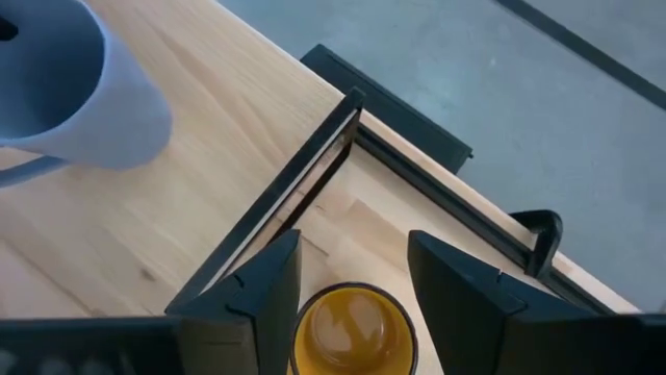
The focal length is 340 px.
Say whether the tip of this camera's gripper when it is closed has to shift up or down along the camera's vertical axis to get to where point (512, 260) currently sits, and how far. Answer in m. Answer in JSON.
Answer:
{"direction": "down", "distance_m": 0.072}

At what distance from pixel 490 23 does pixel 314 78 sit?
139.8 centimetres

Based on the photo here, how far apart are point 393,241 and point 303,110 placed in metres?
0.21

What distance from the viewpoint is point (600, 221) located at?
1256mm

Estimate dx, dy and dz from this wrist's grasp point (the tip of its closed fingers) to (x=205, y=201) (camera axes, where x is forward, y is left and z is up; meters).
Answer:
(0.152, 0.108, 0.007)

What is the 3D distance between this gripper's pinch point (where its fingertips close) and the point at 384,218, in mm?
310

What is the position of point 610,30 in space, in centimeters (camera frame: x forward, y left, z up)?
(137.0, -113.8, 63.5)

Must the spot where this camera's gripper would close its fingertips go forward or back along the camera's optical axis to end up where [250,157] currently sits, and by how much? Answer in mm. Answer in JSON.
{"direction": "forward", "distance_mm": 160}

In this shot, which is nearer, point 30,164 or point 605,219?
point 30,164

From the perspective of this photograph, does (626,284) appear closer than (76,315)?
No

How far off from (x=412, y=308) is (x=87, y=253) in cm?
39.0

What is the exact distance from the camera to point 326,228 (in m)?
0.41

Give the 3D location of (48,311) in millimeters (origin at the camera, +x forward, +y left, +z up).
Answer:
(384, 325, -144)

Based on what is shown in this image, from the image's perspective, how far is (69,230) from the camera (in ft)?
1.32

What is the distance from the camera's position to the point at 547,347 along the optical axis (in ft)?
0.17

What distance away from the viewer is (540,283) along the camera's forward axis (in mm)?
390

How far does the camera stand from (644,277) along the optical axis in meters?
1.23

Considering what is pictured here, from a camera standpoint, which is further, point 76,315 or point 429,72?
point 429,72

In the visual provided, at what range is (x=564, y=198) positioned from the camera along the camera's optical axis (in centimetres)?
126.7

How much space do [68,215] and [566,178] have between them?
1.49 m

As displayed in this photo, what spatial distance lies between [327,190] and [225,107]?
177mm

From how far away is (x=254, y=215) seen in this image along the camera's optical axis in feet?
0.75

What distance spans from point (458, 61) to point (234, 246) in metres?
1.36

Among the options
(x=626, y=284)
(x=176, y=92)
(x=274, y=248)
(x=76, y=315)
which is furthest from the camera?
(x=626, y=284)

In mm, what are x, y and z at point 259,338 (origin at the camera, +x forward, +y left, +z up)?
(58, 12, -26)

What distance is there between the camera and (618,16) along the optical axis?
138.0cm

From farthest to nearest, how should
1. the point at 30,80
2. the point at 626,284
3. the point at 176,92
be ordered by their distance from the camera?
the point at 626,284 > the point at 176,92 > the point at 30,80
